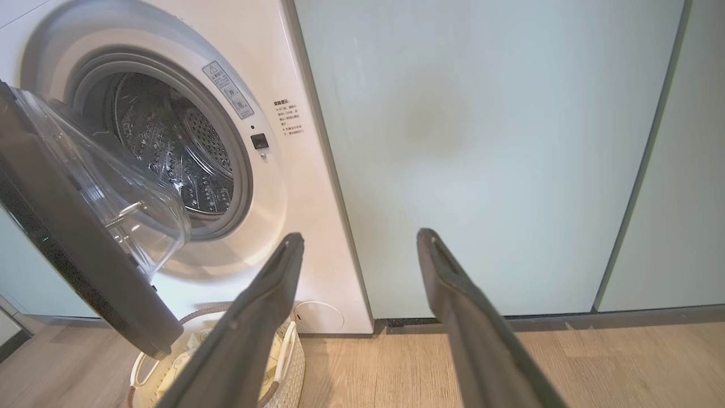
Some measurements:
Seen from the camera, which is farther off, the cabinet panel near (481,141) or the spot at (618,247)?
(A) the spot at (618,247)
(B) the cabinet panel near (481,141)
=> (A)
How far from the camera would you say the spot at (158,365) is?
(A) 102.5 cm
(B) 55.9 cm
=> (B)
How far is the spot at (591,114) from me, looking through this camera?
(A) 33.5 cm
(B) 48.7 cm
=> (A)
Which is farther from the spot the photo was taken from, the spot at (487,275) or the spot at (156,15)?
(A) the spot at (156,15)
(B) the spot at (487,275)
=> (B)
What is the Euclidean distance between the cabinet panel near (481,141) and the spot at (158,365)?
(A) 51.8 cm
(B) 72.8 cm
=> (B)
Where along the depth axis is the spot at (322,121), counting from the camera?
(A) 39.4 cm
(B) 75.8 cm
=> (A)
